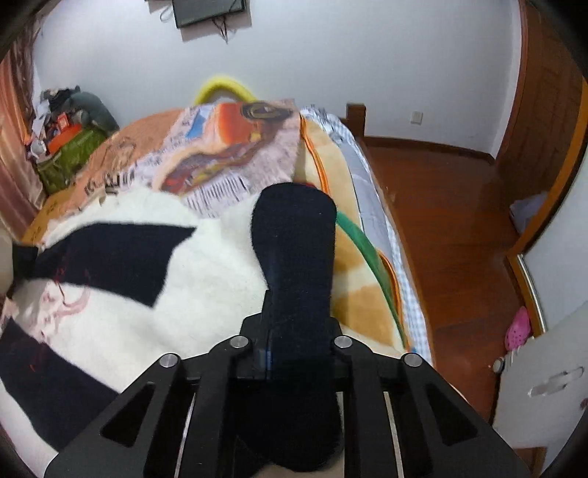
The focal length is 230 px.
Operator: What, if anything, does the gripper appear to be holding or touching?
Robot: Dark fabric.
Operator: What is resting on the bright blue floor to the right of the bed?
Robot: The floor is reddish-brown, not blue; a pink object rests there.
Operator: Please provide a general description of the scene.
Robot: The photo shows a bedroom in which a bed is covered with patterned bedding and a large black and white piece of fabric. Dark parts of a gripper are visible at the bottom of the view. A wooden floor, pale walls and a brown door lie beyond the bed.
Operator: What distance separates the wooden floor at (x=452, y=236) from the camera in inches? Answer in a sentence.
Robot: The wooden floor at (x=452, y=236) has a depth from the camera of 35.2 inches.
